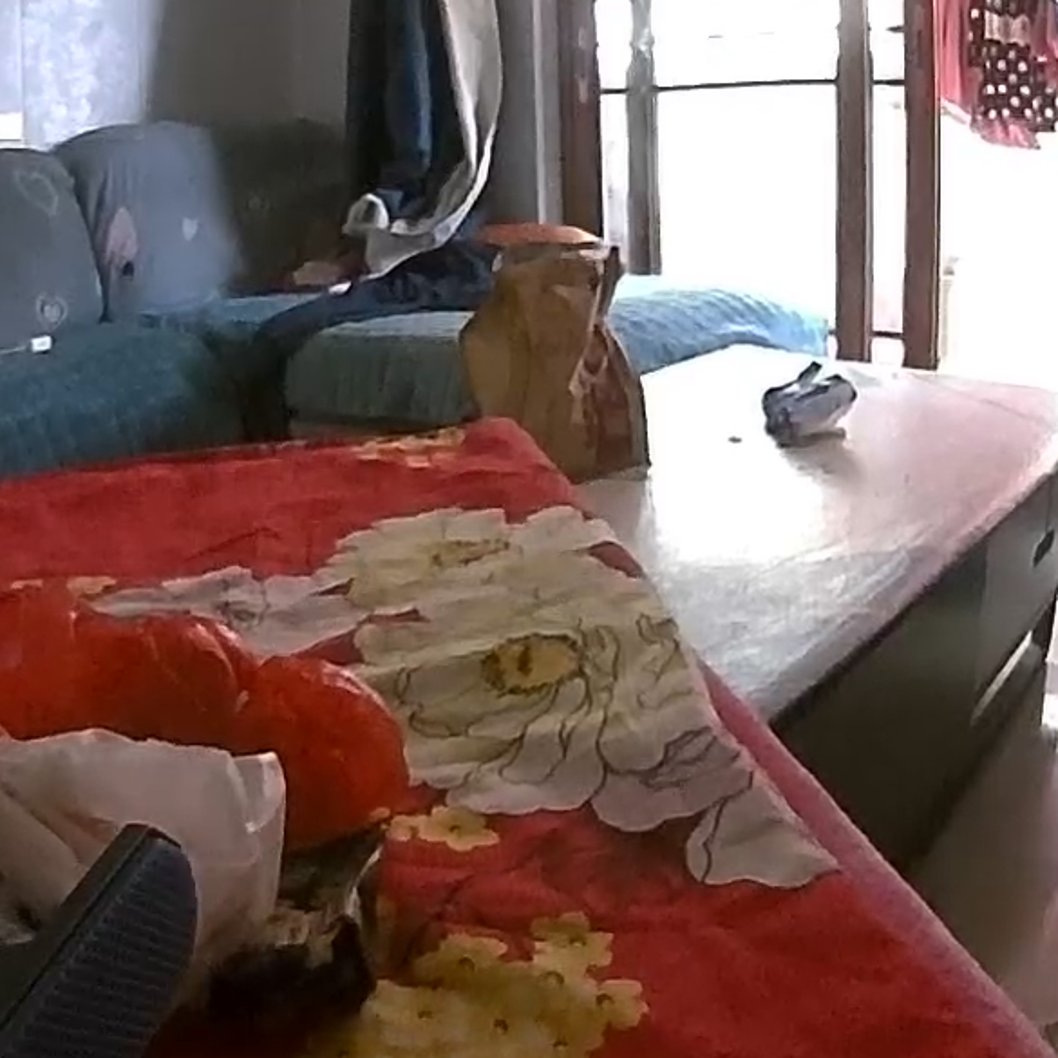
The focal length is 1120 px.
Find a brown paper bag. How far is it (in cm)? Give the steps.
Pixel: (550, 368)
Opposite edges: (469, 378), (626, 353)
Size in the image = √((626 − 469)² + (378 − 353)²) = 159 px
Physical size ≈ 17.8 cm
Depth = focal length × physical size / size in the image = 1120 × 17.8 / 159 = 125.4 cm
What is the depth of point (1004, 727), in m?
1.496
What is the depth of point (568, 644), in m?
0.440
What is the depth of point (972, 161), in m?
2.765
